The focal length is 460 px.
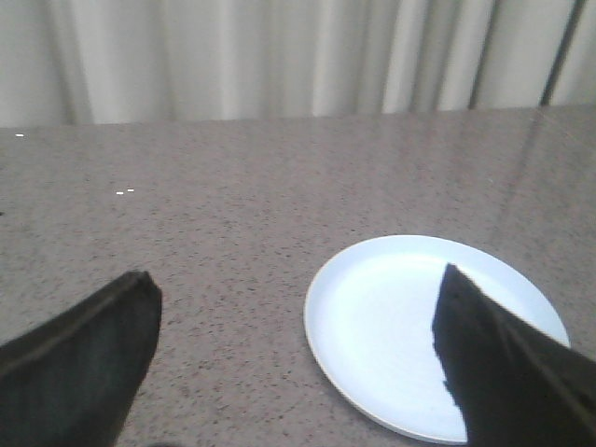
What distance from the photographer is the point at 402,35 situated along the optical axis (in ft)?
2.04

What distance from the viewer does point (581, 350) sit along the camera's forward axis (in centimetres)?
33.7

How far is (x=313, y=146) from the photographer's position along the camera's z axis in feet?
1.96

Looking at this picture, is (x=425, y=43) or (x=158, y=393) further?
(x=425, y=43)

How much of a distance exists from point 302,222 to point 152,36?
0.35 m

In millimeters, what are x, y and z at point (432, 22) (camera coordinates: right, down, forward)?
(187, -279, 628)

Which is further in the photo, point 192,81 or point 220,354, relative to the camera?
point 192,81

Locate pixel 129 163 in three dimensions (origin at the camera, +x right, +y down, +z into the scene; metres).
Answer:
(-0.205, -0.073, 0.555)

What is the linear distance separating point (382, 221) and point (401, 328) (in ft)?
0.45

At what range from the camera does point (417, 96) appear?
692mm

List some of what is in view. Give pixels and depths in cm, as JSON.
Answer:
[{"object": "plate", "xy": [392, 330], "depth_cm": 35.4}]

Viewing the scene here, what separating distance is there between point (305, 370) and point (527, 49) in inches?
23.11

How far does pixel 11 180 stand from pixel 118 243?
0.19 meters

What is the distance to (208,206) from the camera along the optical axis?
0.48 metres

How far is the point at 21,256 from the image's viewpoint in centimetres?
42.0

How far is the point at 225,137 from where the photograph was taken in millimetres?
612

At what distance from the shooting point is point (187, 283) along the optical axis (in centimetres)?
39.2

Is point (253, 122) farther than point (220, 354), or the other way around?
point (253, 122)
